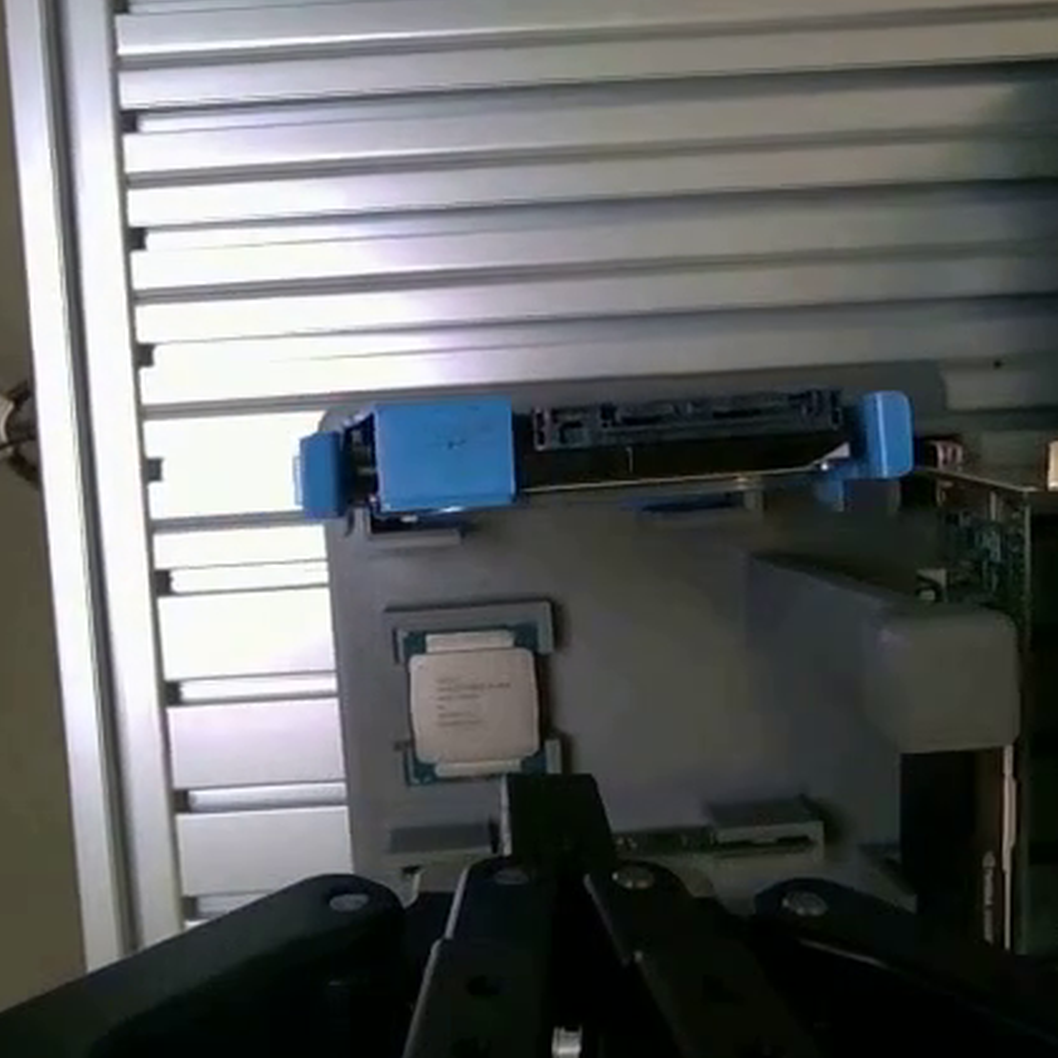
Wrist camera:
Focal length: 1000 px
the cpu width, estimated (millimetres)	41
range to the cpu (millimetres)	326
